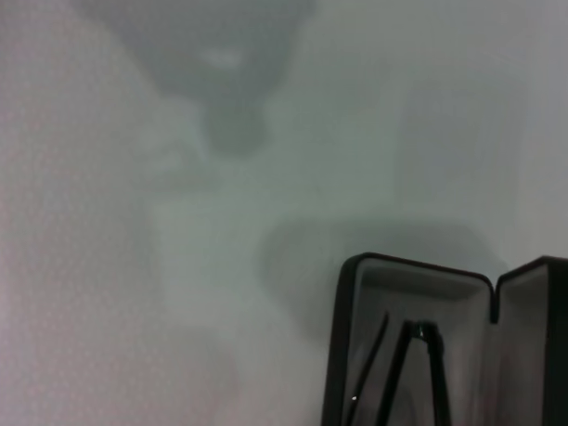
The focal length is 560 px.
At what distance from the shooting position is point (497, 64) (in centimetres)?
29.4

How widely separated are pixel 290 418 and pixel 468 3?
0.733 feet

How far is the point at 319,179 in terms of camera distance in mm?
249

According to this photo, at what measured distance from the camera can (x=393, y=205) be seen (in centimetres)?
26.0

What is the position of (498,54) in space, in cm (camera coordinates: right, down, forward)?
(11.3, -8.3, 29.6)

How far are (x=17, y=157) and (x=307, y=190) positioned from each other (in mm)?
113

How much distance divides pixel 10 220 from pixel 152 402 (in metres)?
0.08

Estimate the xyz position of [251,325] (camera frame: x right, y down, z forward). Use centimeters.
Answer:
(-1.3, 4.5, 22.6)

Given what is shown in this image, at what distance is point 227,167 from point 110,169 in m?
0.04

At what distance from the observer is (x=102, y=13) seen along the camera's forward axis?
220 mm

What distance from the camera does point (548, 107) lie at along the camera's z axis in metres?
0.30

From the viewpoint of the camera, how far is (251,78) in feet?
0.80

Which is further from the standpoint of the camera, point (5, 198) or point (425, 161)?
point (425, 161)

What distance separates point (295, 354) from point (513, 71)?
0.19 meters

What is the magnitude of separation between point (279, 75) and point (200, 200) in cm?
6.9

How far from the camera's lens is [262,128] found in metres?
0.24

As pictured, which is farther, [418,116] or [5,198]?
[418,116]

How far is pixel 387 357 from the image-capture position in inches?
9.41

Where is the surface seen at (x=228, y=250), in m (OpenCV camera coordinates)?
(-0.022, 0.015, 0.227)

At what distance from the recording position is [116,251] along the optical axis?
0.21m
